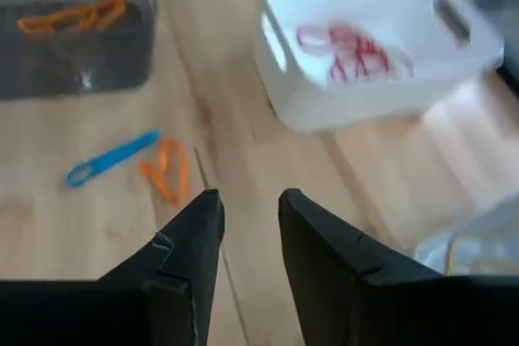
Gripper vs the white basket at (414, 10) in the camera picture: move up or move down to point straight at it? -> up
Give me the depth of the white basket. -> about 37.9 cm
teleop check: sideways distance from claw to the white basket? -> right: 19.4 cm
